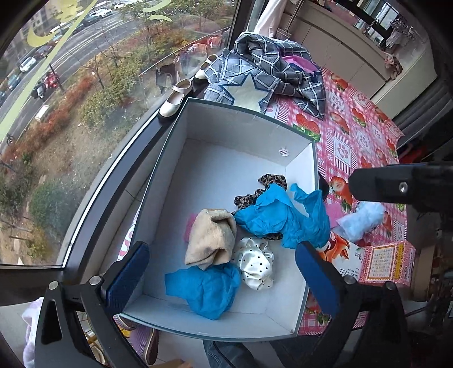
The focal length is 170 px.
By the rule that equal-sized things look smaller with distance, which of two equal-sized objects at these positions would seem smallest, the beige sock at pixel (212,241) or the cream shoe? The cream shoe
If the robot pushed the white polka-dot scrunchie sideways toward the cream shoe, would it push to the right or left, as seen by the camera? Left
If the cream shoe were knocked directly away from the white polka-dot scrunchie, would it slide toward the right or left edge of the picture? Left
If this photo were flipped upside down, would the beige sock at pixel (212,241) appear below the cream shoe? No
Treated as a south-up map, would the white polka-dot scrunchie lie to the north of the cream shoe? Yes
